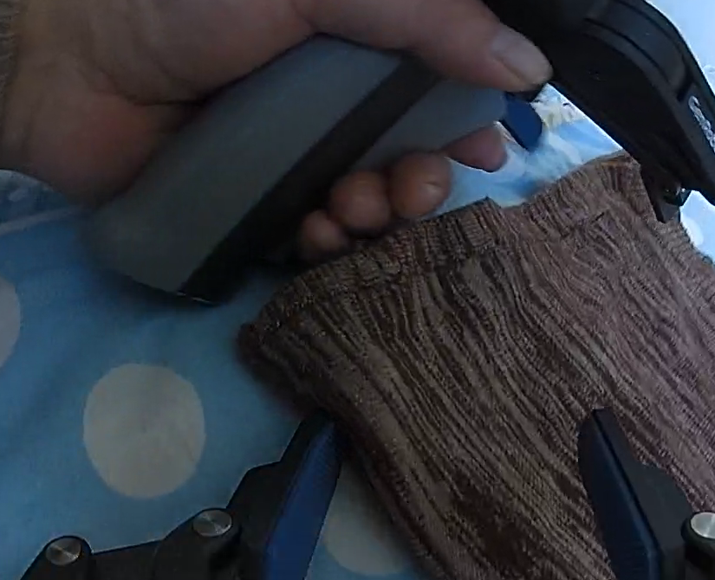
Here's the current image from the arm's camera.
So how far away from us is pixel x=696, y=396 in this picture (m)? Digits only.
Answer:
0.165
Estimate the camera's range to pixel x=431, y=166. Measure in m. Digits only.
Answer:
0.138
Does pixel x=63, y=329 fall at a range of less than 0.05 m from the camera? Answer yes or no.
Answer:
No.
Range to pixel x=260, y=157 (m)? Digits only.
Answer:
0.110
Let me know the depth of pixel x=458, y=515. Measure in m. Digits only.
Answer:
0.111
